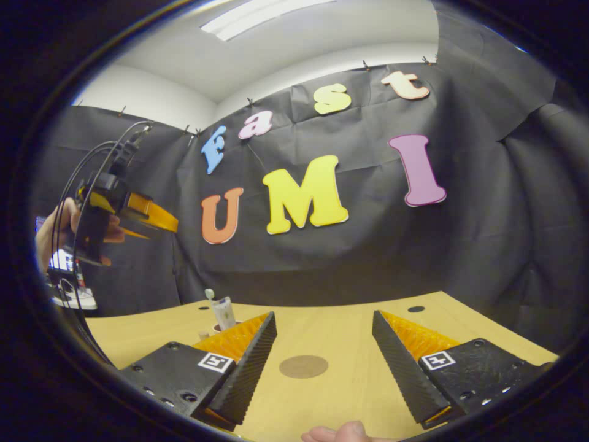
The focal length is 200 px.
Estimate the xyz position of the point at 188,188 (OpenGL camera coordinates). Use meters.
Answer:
(-0.821, 0.278, -1.329)

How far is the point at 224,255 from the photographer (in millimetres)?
971

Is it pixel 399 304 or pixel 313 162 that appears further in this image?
pixel 313 162

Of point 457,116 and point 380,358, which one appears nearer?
point 380,358

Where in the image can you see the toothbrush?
(210,295)

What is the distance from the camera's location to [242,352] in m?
0.089

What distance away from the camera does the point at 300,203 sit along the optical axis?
833 millimetres

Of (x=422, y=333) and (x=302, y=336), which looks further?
(x=302, y=336)

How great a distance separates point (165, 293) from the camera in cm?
103.7

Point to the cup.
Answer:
(217,327)

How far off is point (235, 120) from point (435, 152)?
1328 mm

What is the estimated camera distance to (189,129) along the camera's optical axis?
152.2cm

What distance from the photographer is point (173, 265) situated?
3.858ft

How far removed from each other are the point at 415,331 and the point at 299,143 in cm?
98.6

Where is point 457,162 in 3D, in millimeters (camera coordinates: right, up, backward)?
(587, 256, -511)

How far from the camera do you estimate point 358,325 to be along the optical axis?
18.62 inches

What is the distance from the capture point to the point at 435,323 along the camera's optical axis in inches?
13.15

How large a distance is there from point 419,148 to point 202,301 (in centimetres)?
134.3

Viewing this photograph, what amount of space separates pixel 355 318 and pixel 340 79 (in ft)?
4.566
